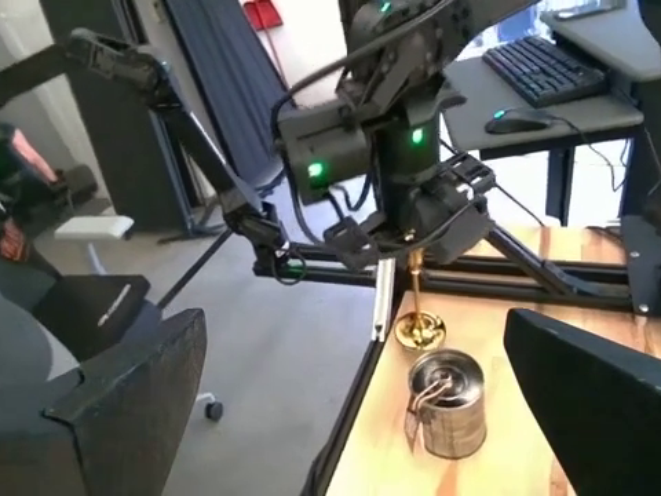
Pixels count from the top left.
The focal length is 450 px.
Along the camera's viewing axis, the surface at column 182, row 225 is 119.8 inches out.
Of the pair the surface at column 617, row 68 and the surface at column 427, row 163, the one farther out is the surface at column 617, row 68.
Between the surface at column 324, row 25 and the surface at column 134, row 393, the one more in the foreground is the surface at column 134, row 393.
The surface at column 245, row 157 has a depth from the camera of 120.2 inches.
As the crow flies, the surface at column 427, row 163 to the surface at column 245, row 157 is 110.4 inches.
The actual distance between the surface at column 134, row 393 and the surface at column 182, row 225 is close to 123.4 inches.
